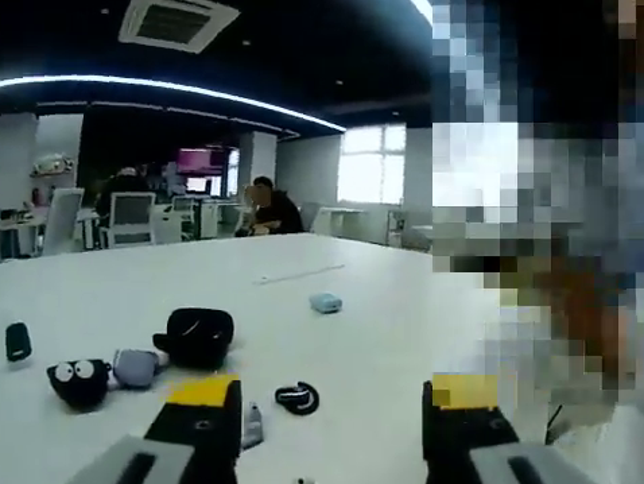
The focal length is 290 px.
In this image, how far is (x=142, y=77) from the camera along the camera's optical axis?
274.1 cm

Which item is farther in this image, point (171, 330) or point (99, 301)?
point (99, 301)

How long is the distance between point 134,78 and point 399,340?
415.0 centimetres

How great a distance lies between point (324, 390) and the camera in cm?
26.7

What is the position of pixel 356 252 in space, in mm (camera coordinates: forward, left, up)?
(1017, -123, -39)

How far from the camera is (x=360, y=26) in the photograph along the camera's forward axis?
7.176ft

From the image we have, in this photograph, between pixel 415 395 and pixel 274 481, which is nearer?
pixel 274 481

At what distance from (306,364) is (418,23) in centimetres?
294.6

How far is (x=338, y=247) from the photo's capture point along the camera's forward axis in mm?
1093

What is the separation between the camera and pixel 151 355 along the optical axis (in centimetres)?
24.6

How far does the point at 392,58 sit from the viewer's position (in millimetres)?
2767

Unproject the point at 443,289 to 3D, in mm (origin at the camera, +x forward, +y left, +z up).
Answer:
(627, -289, -112)

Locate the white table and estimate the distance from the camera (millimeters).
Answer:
(392, 324), 435 millimeters

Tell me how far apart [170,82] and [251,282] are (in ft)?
12.610

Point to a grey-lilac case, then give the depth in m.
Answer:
(138, 367), 0.228 m

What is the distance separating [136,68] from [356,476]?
159.25 inches

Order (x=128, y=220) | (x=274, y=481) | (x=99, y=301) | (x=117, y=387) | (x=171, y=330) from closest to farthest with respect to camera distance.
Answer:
(x=274, y=481), (x=117, y=387), (x=171, y=330), (x=99, y=301), (x=128, y=220)

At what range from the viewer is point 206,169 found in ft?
10.286

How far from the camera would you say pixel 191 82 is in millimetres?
3257

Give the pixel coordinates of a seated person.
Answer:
(264, 205)

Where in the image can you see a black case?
[196, 335]
